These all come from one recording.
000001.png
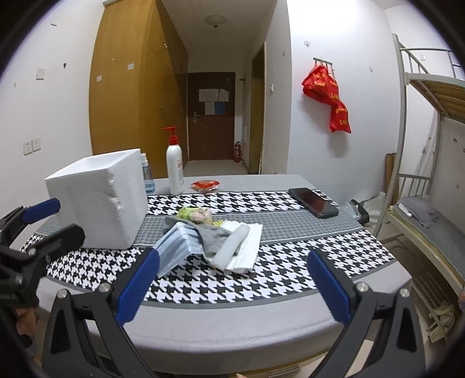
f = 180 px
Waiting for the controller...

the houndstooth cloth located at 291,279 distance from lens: 24.2 cm
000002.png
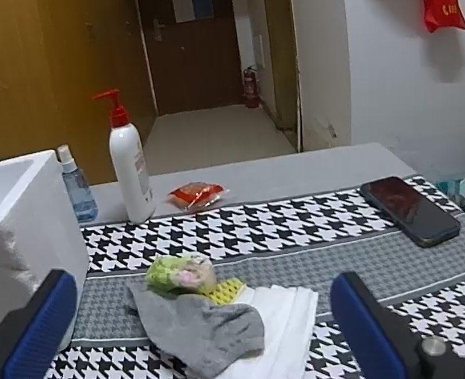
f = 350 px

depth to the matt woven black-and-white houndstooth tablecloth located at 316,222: 46.8 cm
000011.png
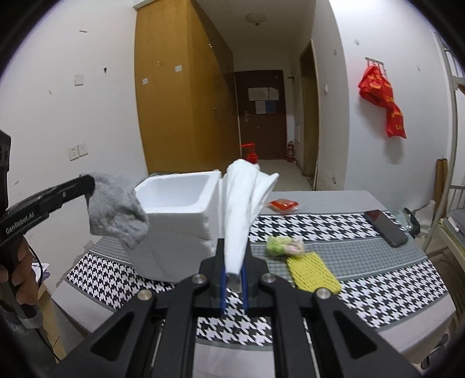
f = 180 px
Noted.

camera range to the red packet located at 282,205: 50.0 cm
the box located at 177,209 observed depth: 23.6 cm
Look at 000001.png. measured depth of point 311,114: 127.7 cm
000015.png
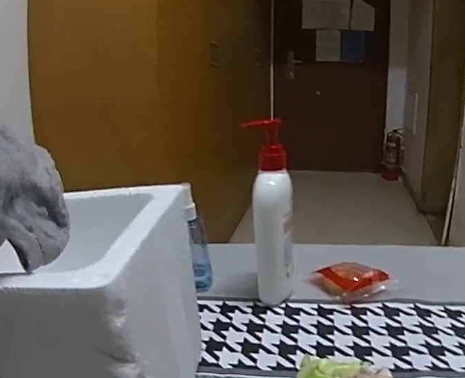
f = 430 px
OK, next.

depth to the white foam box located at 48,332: 21.3 cm
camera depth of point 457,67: 244.5 cm
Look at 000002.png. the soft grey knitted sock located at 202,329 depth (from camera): 29.6 cm
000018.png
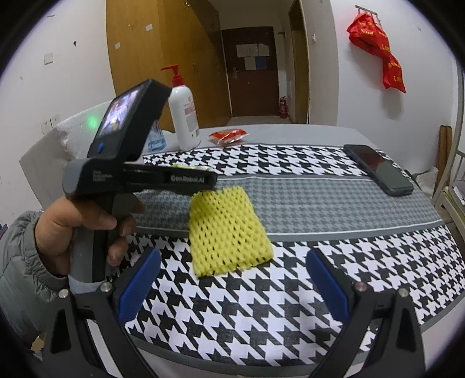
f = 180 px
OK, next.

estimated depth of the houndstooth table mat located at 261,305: 12.0 cm
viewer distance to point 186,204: 23.2 cm
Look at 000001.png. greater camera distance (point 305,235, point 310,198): point 310,198
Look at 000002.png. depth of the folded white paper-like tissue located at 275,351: 27.1 cm
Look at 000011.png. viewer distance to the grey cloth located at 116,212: 16.7 cm
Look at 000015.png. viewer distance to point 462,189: 188.5 cm
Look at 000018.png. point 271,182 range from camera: 24.8 cm
